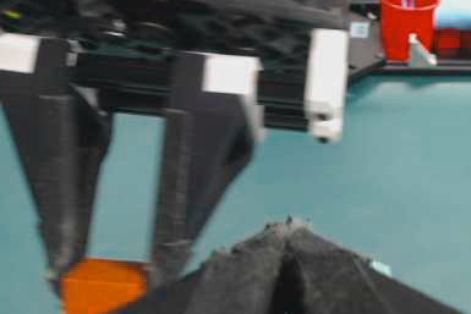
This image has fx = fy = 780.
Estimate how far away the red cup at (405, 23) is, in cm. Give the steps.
True span: about 5.5 cm
Edge pixels: (380, 26), (434, 21)
Span in the image = sqrt((434 - 380)^2 + (26 - 21)^2) = 54 px
Distance from the camera = focal length * true span / span in the image = 780 * 5.5 / 54 = 79.4 cm
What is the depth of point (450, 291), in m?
0.504
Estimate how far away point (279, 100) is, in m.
0.245
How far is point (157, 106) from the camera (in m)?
0.259
